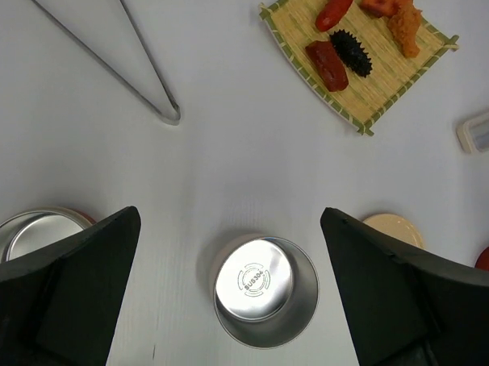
<question>With respect to the gripper, is the lunch box at pixel (265,301) located on the left or on the right?</question>
<answer>right</answer>
<question>What distance along the pointing axis separates the jaws from the lunch box at pixel (265,301)? Use centimetres. A rough figure will do. Leave out the unit.</question>
<answer>5</answer>
